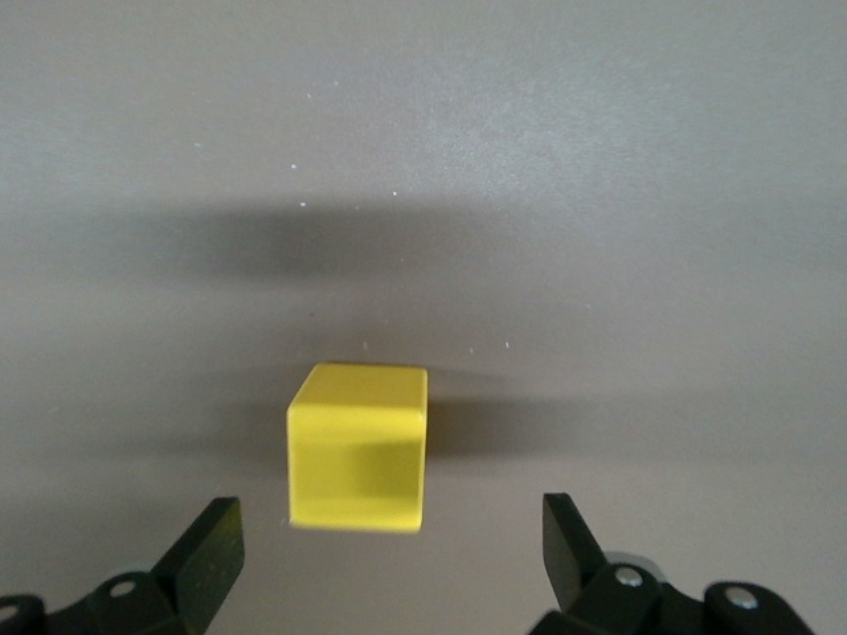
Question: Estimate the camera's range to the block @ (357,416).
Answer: approximately 18.3 centimeters

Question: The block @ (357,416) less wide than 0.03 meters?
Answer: no

